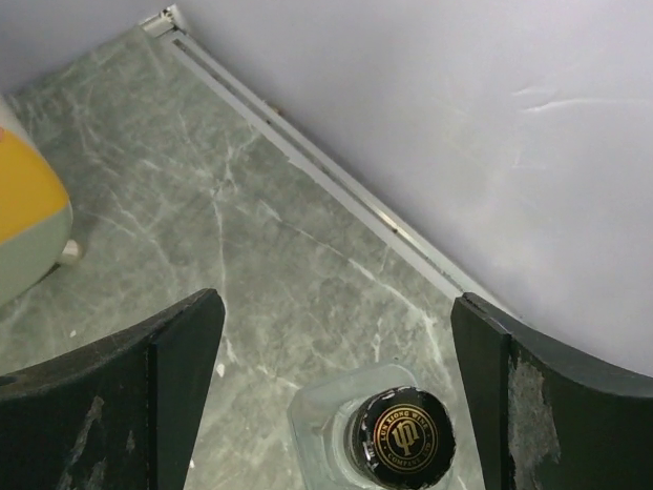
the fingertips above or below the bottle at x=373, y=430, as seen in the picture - above
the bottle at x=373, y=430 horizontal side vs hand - right
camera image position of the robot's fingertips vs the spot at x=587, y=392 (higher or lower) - higher
